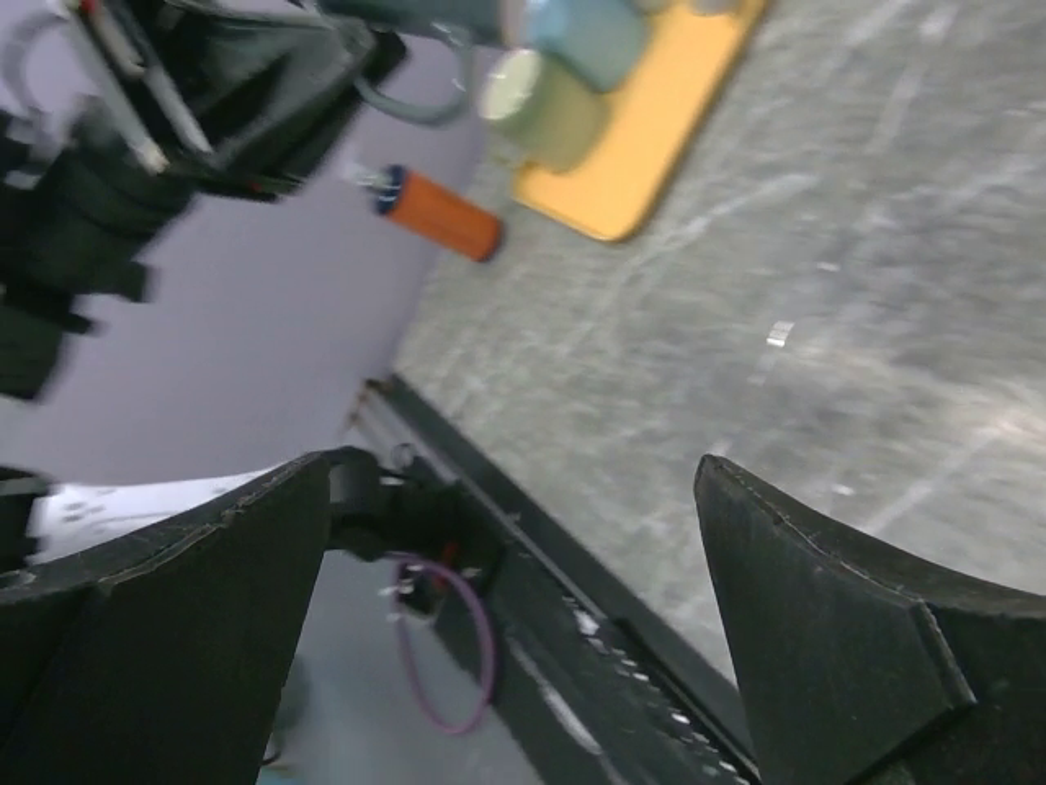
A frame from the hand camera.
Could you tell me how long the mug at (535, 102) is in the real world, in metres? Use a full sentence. The overall length of the mug at (535, 102) works out to 0.121 metres.
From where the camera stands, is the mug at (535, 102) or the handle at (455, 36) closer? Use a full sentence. Of the mug at (535, 102) and the handle at (455, 36), the one in front from the camera's view is the handle.
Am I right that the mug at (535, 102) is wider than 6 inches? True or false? false
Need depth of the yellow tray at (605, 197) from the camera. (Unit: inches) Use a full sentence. In this image, the depth of the yellow tray at (605, 197) is roughly 23.3 inches.
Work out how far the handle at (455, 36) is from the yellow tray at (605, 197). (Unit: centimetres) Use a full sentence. The vector from the handle at (455, 36) to the yellow tray at (605, 197) has a length of 36.3 centimetres.
